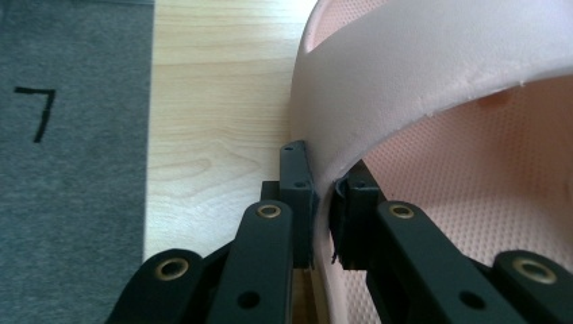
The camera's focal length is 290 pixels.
Question: Please tell me the depth of pixel [388, 132] as seen from the camera. Measure in inches. Digits only.
Answer: 3.1

Question: When you look at this picture and think about how far things are from the camera, which would you say is nearer, pixel [60, 58] or pixel [264, 74]?
Answer: pixel [264, 74]

Question: what is distance of pixel [195, 132] to the camera
Measure in inches. Digits only.
Answer: 6.0

Question: How far is it from pixel [552, 65] over to pixel [60, 58], in inches? Digits only.
Answer: 43.3

